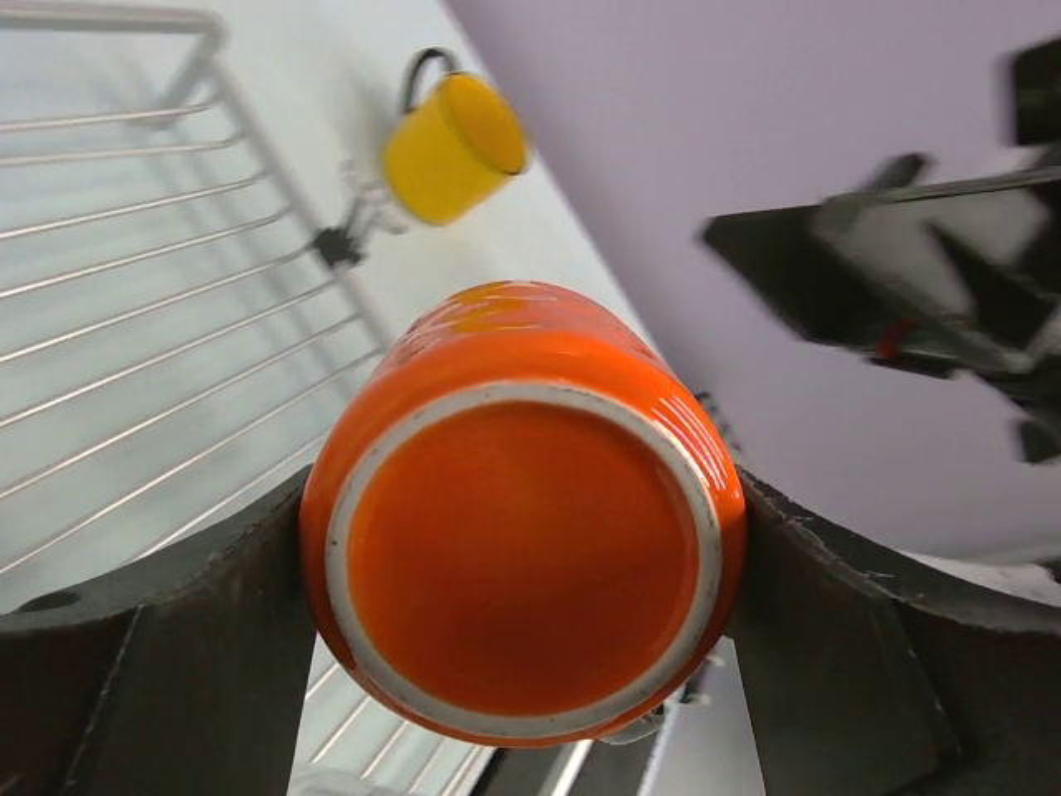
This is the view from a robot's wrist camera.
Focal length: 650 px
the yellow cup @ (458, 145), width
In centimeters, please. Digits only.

11

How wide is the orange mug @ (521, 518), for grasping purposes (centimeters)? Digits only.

8

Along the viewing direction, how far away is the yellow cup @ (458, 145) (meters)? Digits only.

0.46

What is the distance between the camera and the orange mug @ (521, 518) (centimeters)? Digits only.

12

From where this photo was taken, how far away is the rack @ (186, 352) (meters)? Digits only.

0.35

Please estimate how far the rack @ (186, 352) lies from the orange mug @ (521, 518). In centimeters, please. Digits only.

30

